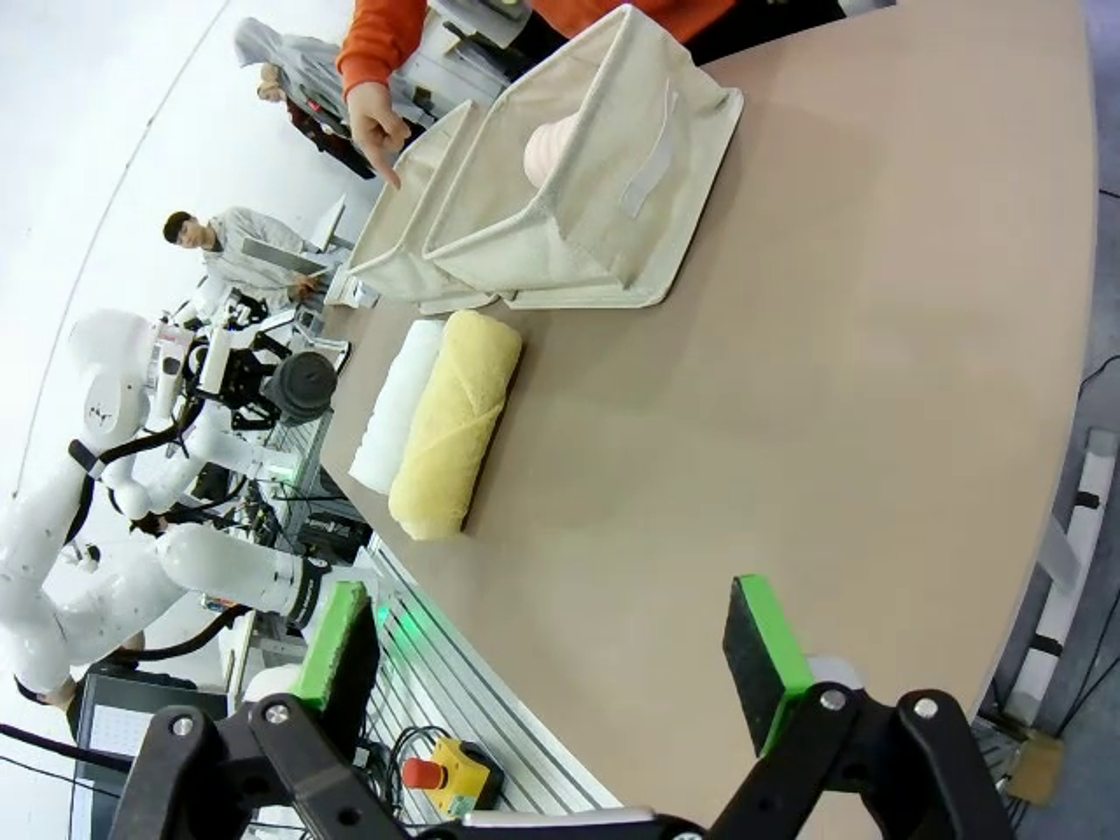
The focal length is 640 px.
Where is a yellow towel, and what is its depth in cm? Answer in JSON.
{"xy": [464, 394], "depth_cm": 59.2}
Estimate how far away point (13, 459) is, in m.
3.106
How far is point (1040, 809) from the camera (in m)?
0.593
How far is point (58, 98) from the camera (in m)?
2.881
